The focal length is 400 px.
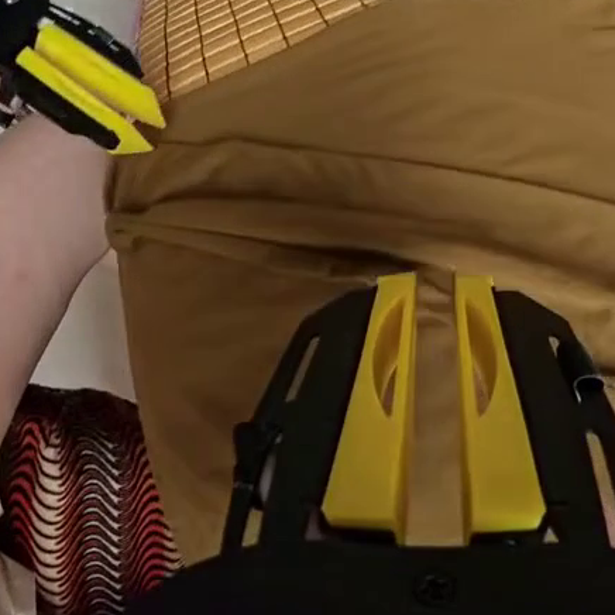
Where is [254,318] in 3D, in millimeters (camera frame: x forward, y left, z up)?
(223, 29, -6)

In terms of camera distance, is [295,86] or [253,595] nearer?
[253,595]

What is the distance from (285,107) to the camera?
25.7cm

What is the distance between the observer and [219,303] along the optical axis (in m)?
0.23

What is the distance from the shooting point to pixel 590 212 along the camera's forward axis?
173 mm

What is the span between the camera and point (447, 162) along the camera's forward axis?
0.681ft

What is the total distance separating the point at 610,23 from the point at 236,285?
1.139 feet

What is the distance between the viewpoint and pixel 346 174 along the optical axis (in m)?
0.22

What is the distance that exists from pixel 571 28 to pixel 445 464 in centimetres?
32.0

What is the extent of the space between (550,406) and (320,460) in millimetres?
46

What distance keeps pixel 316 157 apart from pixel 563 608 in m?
0.24

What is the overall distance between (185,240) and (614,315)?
0.26m

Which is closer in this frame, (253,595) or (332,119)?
(253,595)

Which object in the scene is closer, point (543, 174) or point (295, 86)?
point (543, 174)

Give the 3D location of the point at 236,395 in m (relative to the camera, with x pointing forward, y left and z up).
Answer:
(0.216, 0.040, -0.047)

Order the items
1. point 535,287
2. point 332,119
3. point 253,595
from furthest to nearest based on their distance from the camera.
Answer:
point 332,119, point 535,287, point 253,595

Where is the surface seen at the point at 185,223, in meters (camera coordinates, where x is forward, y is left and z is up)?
(0.255, 0.081, 0.052)

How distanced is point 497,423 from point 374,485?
0.085ft

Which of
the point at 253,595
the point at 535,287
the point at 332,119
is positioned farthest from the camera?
the point at 332,119

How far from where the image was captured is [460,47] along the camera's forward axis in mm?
226

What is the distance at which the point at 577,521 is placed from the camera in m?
0.05

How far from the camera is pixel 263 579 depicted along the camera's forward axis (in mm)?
51

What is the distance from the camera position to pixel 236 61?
0.30 meters
